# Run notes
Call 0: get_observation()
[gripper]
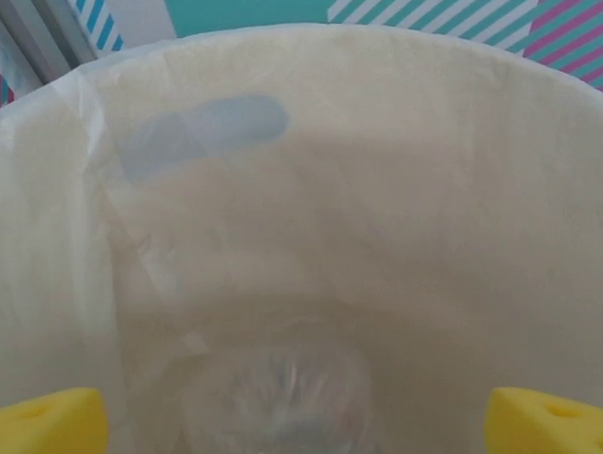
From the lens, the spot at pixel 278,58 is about 0.205 m away.
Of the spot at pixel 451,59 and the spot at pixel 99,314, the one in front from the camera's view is the spot at pixel 451,59.
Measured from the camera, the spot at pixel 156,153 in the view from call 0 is 0.233 m away.
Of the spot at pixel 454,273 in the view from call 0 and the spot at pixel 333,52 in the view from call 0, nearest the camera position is the spot at pixel 333,52 in the view from call 0.
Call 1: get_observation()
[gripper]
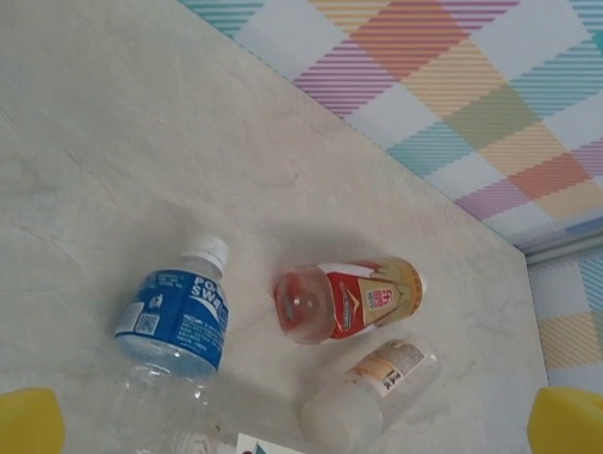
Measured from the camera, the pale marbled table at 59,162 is 0.312 m away.
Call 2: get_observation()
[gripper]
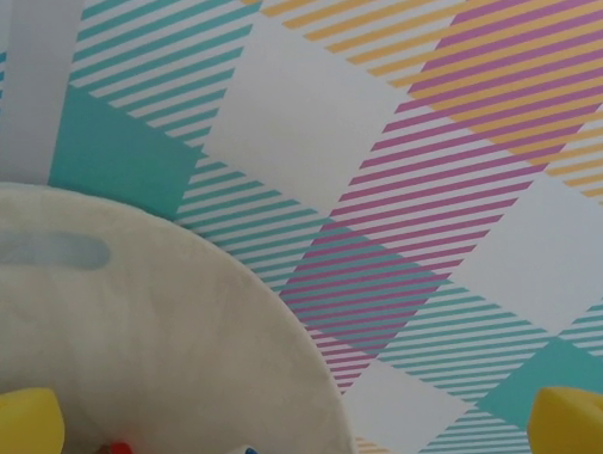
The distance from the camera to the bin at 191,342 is 0.313 m.
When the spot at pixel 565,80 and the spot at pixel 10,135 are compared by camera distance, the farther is the spot at pixel 10,135.
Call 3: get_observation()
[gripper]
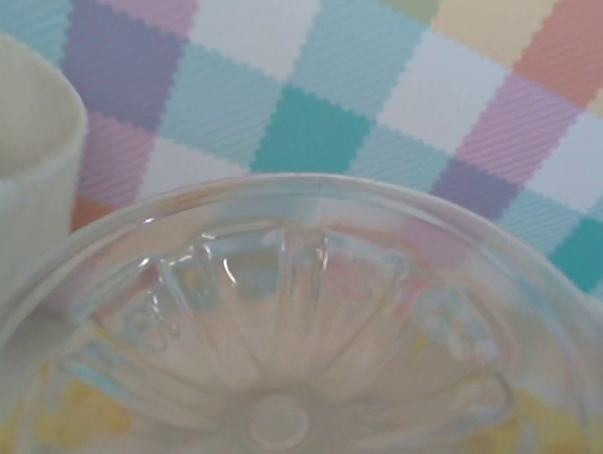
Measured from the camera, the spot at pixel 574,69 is 0.415 m away.
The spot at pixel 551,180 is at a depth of 0.476 m.
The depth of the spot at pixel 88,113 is 0.398 m.
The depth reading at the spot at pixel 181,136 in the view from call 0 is 0.231 m.
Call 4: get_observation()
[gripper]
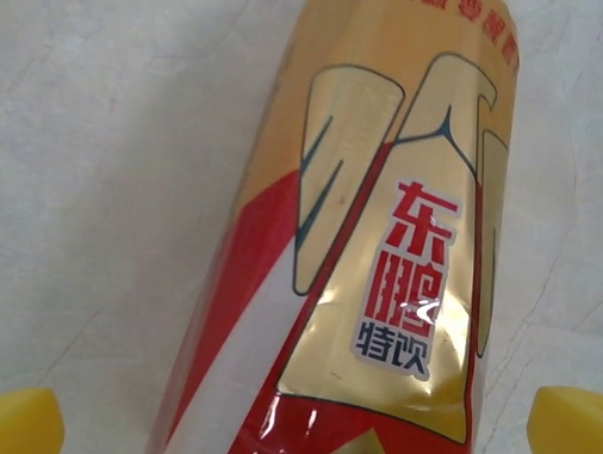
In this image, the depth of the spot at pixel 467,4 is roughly 0.110 m.
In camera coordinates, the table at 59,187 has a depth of 0.152 m.
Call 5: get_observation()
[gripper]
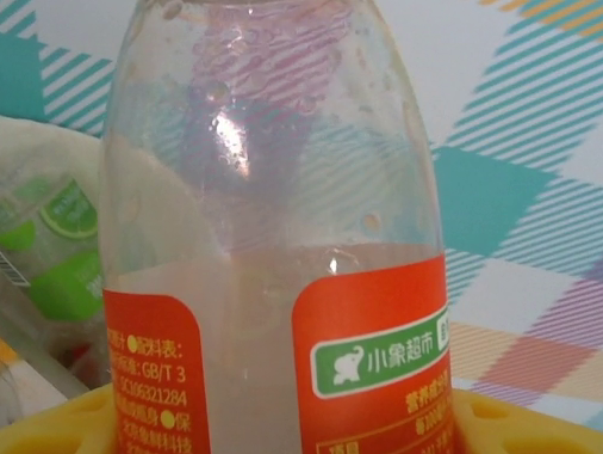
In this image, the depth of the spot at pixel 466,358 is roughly 0.490 m.
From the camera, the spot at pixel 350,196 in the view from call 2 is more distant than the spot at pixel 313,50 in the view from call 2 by 0.040 m.
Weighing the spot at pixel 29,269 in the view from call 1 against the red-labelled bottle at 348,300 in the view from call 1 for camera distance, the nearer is the spot at pixel 29,269 in the view from call 1.
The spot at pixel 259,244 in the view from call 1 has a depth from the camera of 0.416 m.
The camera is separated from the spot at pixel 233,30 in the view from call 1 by 0.491 m.
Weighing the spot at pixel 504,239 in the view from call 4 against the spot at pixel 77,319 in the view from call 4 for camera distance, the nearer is the spot at pixel 77,319 in the view from call 4.
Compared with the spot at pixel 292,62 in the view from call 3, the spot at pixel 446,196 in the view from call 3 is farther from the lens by 0.084 m.
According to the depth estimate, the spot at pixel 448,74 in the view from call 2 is 0.242 m from the camera.
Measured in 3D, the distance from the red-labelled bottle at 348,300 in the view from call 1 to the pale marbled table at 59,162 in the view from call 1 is 0.233 m.
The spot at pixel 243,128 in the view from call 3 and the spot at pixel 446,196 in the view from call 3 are 0.213 m apart.
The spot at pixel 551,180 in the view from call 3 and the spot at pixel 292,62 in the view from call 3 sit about 0.288 m from each other.
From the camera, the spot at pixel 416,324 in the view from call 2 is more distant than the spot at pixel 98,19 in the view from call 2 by 0.076 m.
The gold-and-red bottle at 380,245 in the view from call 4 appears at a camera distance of 0.092 m.
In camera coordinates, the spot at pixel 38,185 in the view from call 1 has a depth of 0.297 m.
